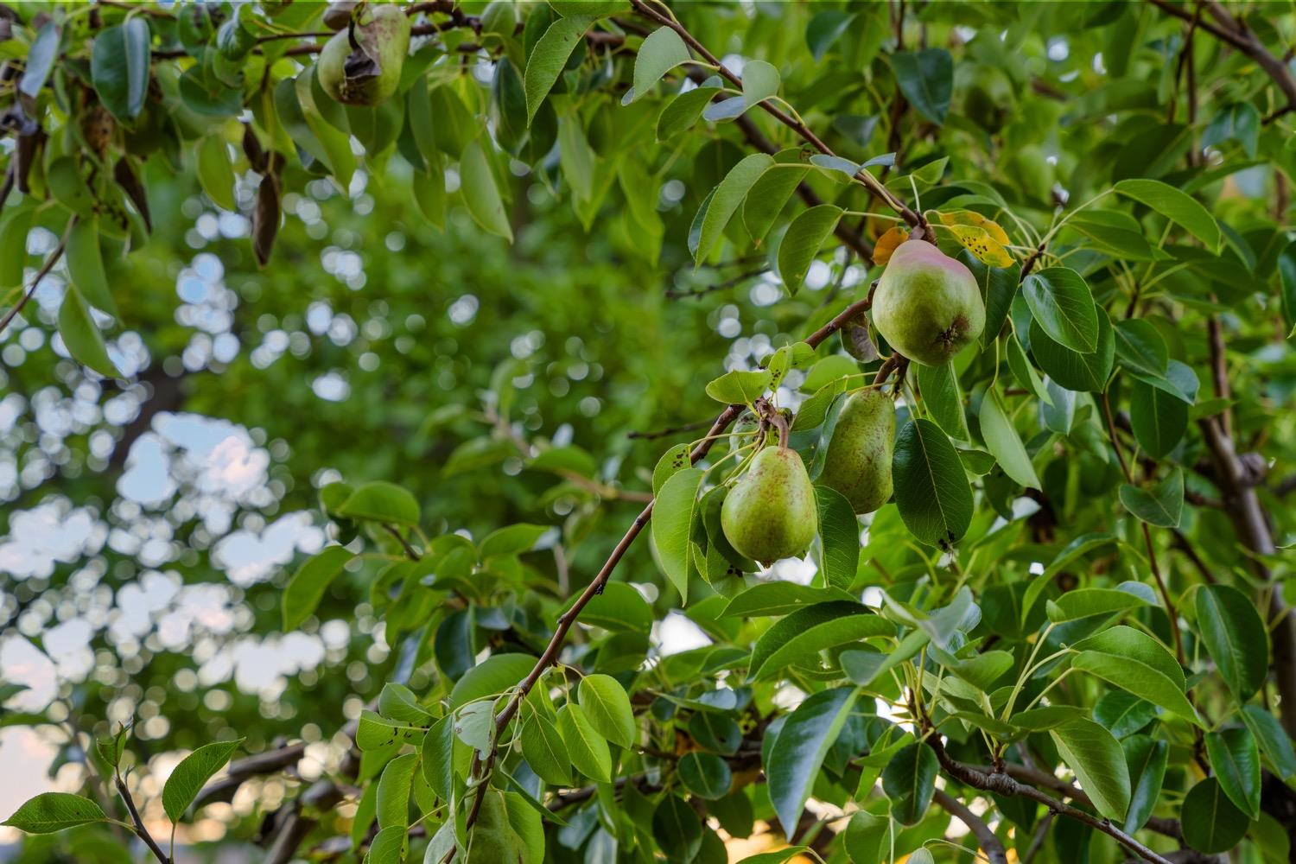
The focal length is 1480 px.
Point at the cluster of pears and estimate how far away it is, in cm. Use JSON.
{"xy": [790, 488], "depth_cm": 75.5}
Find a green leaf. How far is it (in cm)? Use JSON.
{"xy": [805, 750], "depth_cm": 77.0}
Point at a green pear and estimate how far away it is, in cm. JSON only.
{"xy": [927, 303], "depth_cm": 76.4}
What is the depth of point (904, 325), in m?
0.770
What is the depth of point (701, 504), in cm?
84.1
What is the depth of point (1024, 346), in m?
0.907
